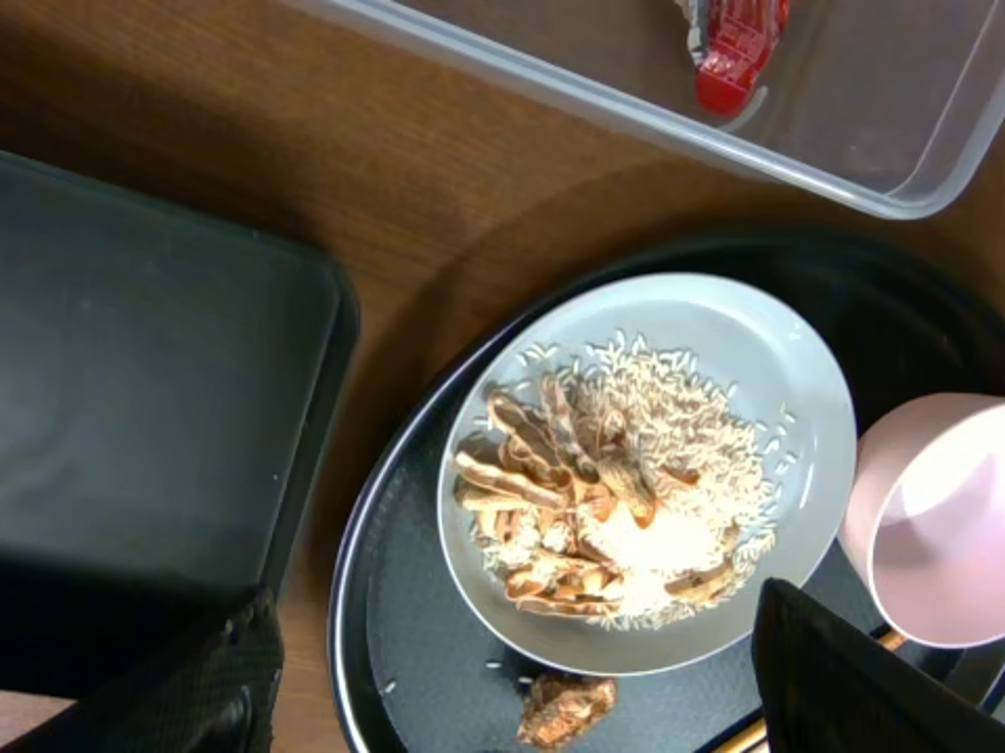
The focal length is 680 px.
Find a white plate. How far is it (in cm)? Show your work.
Location: (704, 314)
Opposite edges: (484, 622), (806, 323)
Span in pixels = sqrt((806 - 484)^2 + (622 - 323)^2) = 439 px
Actual span: about 18.7 cm
Distance = focal length * actual span / span in pixels = 680 * 18.7 / 439 = 29.0 cm
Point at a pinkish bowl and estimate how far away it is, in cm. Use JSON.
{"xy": [985, 490], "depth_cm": 34.0}
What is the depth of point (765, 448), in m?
0.310
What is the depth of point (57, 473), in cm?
26.2
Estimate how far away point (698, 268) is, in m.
0.279
